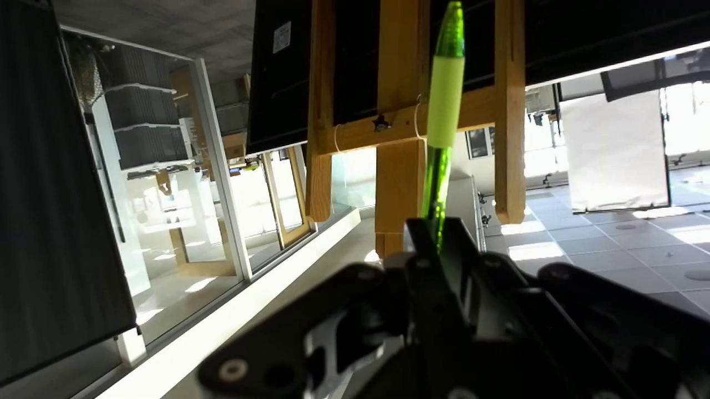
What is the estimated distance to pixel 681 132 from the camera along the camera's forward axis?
16.652ft

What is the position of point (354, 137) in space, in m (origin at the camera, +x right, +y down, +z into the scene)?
(-0.007, -0.142, 0.908)

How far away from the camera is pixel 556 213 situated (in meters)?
6.117

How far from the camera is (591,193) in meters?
3.098

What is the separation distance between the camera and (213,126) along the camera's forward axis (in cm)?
409.6

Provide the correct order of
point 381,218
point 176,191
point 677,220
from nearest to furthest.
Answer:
point 381,218 → point 176,191 → point 677,220

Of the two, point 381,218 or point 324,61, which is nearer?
point 381,218

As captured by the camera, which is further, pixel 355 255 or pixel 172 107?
pixel 355 255

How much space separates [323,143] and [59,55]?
193.8cm

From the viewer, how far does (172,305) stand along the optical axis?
351.5 centimetres

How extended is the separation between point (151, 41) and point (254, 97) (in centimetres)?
233.2

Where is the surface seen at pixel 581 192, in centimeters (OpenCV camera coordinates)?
(171.6, -7.0, 312.9)

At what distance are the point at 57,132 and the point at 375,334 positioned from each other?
2.460 m

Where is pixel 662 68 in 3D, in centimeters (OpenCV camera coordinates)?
(141.2, -61.4, 189.1)

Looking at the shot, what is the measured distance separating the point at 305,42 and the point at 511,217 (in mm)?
840

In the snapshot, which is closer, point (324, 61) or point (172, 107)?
point (324, 61)

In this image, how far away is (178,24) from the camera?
2990mm

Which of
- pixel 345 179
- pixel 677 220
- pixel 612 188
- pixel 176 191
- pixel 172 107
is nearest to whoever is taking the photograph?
pixel 612 188

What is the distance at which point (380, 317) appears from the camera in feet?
0.401

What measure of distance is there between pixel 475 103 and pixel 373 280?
24.60 inches

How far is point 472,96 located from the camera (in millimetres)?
689

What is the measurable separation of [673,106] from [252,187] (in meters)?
5.352

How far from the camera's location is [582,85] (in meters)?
2.989
